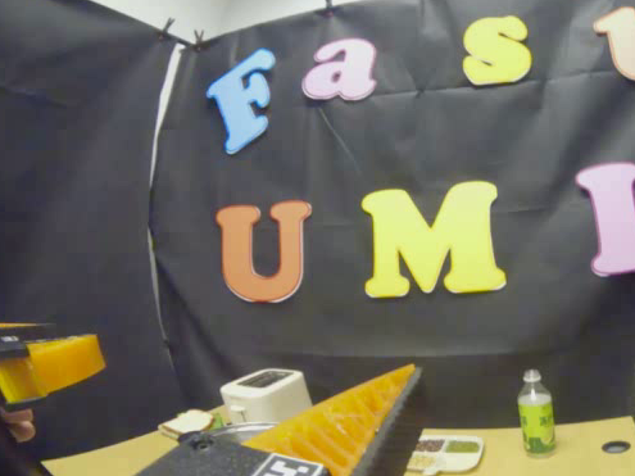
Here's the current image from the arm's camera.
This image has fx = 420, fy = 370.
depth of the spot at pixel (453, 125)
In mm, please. 1029
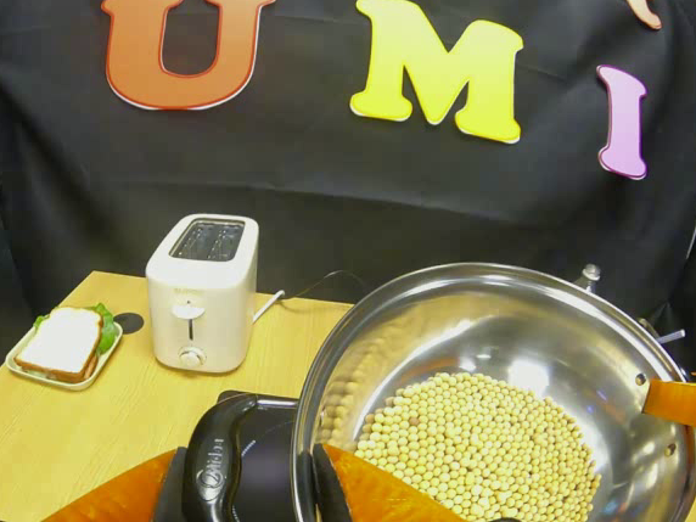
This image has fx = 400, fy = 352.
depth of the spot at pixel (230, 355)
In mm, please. 444
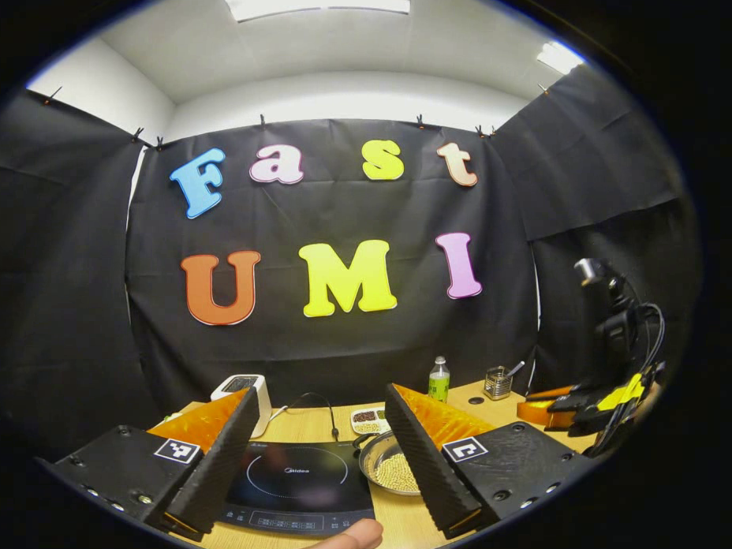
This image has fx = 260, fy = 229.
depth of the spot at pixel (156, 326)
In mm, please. 672
